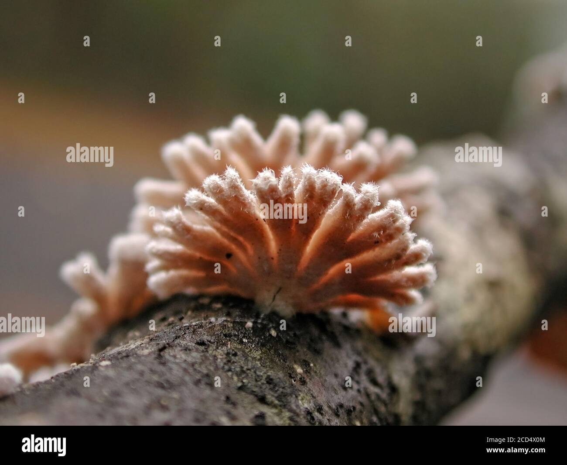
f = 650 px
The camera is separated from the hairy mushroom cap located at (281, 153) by 0.045 metres.
